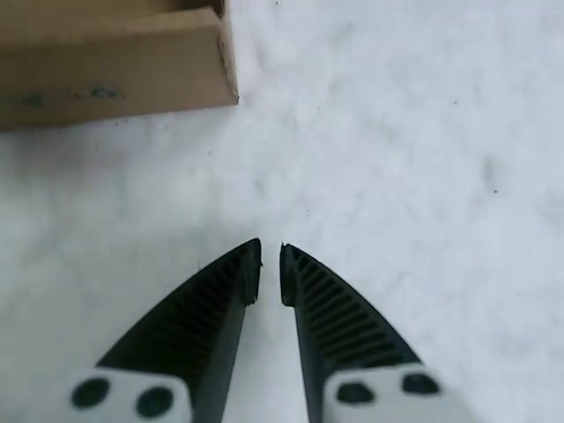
What is the distance between the camera and the point at (499, 288)? [centimetres] Roughly is fine.
14 cm
How far back from the lens is the point at (285, 144)? [centimetres] Roughly is fine.
15 cm
At what distance from the camera does the point at (38, 345) appear? [centimetres] Roughly is fine.
14 cm
Which is more close to camera, the point at (120, 56) or the point at (184, 89)?
the point at (120, 56)
depth from camera for the point at (266, 218)
[centimetres] Roughly is fine.
14 cm
Range to the point at (279, 213)? [centimetres] Roughly is fine.
14 cm
What's the straight distance from the point at (266, 218) over to the point at (499, 288)? [centimetres] Roughly is fine.
9 cm
